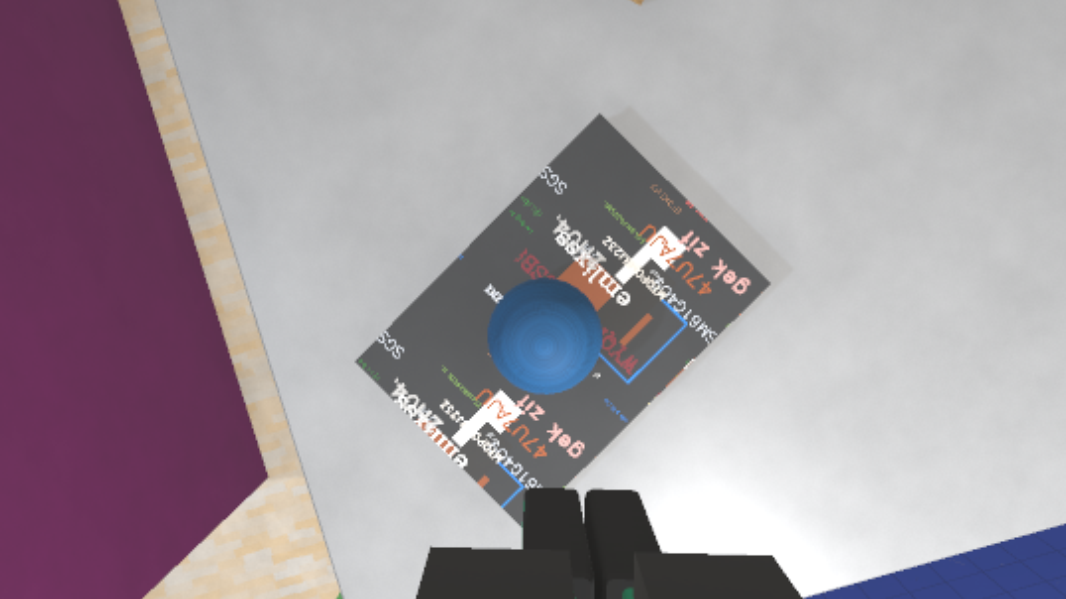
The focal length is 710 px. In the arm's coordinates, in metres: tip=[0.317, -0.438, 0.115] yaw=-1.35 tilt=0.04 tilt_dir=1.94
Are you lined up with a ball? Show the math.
Ball: pixel (543, 336)
Where the gripper would land: (562, 332)
Offset right in the picture ≈ -0.008 m
Offset up in the picture ≈ -0.001 m
Picture right, in the arm's axes = (cos(yaw), sin(yaw)) = (cos(-1.35), sin(-1.35)) = (0.219, -0.976)
Picture up, in the arm's axes = (-sin(yaw), cos(yaw)) = (0.976, 0.219)
Move = offset right · picture right + offset up · picture up = -0.008 · (0.219, -0.976) + (-0.001) · (0.976, 0.219) = (-0.003, 0.008) m
New position = tip + move = (0.317, -0.438) + (-0.003, 0.008) = (0.314, -0.430) m
Length of the move = √((-0.003)² + 0.008²) = 0.009 m
Lined up (within 0.02 m)? 0.009 < 0.02, so yes
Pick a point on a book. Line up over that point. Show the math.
Book: pixel (633, 284)
Where the gripper would land: (562, 332)
Offset right in the picture ≈ 0.038 m
Offset up in the picture ≈ 0.017 m
Picture right, in the arm's axes = (cos(yaw), sin(yaw)) = (cos(-1.35), sin(-1.35)) = (0.219, -0.976)
Picture up, in the arm's axes = (-sin(yaw), cos(yaw)) = (0.976, 0.219)
Move = offset right · picture right + offset up · picture up = 0.038 · (0.219, -0.976) + 0.017 · (0.976, 0.219) = (0.025, -0.033) m
New position = tip + move = (0.317, -0.438) + (0.025, -0.033) = (0.342, -0.471) m
Length of the move = √(0.025² + (-0.033)²) = 0.041 m
Lined up before moving (within 0.02 m)? 0.041 ≥ 0.02, so no
